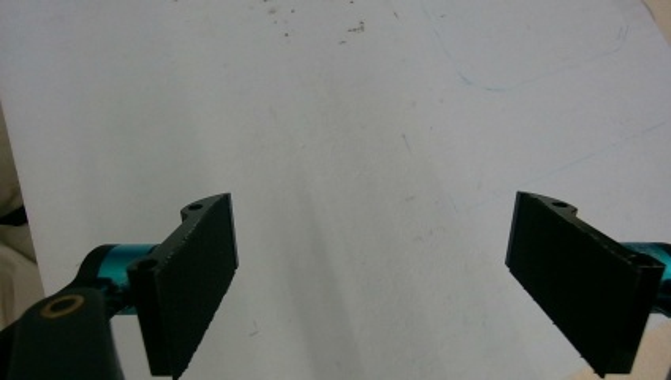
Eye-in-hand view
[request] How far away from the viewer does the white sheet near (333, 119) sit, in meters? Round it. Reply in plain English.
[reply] The white sheet near (333, 119) sits 0.24 meters from the camera.
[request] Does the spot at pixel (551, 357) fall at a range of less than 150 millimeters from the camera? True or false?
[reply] false
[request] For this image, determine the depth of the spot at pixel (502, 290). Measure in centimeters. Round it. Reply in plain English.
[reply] The spot at pixel (502, 290) has a depth from the camera of 23 centimeters.
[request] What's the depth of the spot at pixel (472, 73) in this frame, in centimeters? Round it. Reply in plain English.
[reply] The estimated depth of the spot at pixel (472, 73) from the camera is 27 centimeters.
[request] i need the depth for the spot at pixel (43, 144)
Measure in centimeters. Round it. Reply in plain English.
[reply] Seen from the camera, the spot at pixel (43, 144) lies at a depth of 21 centimeters.
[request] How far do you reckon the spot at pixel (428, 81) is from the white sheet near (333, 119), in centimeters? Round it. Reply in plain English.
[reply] The distance from the spot at pixel (428, 81) to the white sheet near (333, 119) is 8 centimeters.
